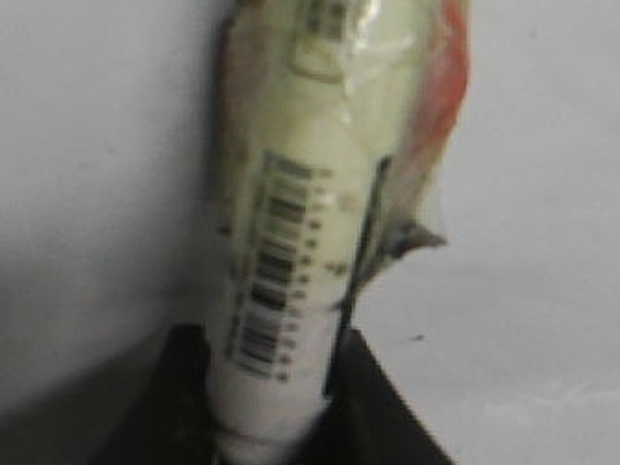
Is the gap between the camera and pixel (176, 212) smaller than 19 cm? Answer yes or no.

yes

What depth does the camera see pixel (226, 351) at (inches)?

About 3.9 in.

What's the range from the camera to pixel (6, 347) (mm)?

I'd estimate 125 mm.

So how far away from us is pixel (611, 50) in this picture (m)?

Somewhere near 0.120 m.

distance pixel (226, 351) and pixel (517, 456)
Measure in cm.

7.5 cm

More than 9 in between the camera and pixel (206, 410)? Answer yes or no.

no

